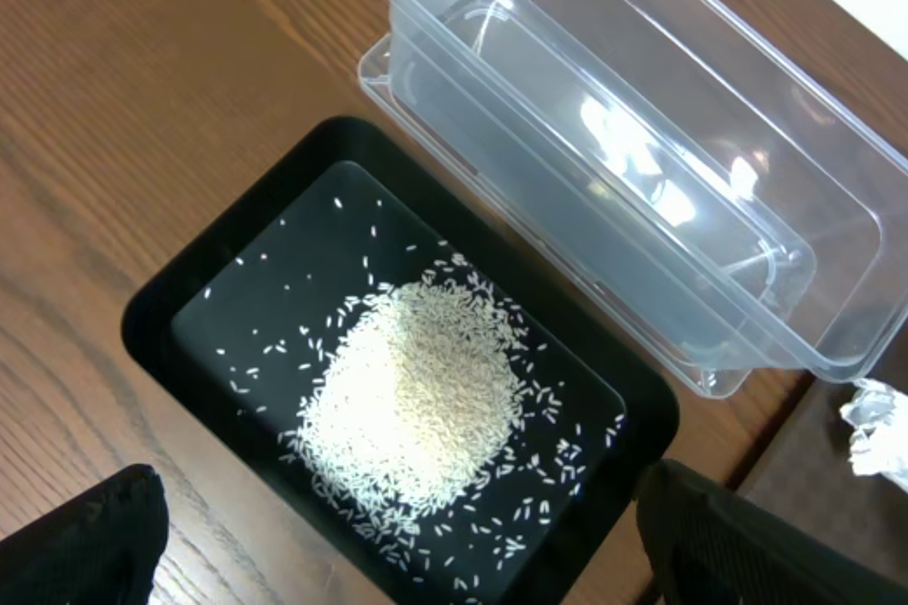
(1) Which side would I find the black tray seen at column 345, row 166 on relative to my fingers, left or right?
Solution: Confirmed: left.
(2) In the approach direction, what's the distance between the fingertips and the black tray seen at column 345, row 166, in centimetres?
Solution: Looks like 29 centimetres.
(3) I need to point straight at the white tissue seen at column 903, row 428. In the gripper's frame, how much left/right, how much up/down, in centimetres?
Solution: Move 31 centimetres to the right and 16 centimetres down.
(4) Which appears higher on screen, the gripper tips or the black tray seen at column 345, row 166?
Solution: In the frame, the black tray seen at column 345, row 166 appears higher than the gripper tips.
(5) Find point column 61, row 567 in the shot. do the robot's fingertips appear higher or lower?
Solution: The robot's fingertips are higher in the shot.
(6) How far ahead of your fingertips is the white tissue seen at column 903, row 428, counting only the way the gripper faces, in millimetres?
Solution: Around 204 millimetres to go.
